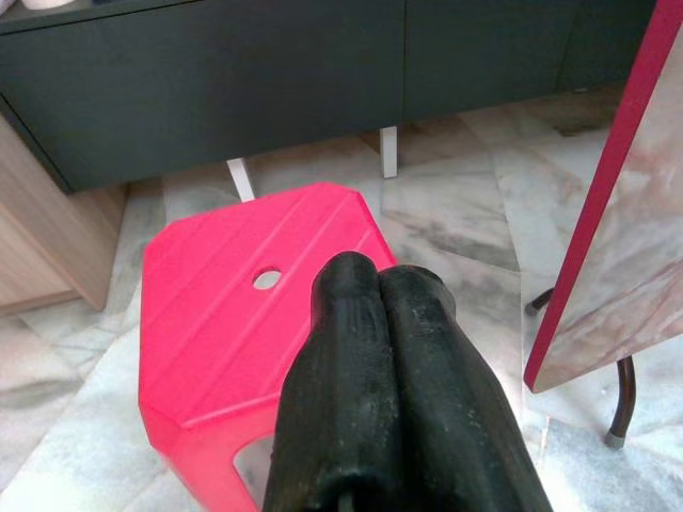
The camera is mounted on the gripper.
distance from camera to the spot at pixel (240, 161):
105.8 cm
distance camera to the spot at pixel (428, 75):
91.0 cm
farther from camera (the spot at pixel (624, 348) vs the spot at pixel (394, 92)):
the spot at pixel (394, 92)
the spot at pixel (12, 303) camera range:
91.3 cm
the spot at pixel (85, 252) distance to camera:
96.4 cm
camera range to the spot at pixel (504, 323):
86.5 cm
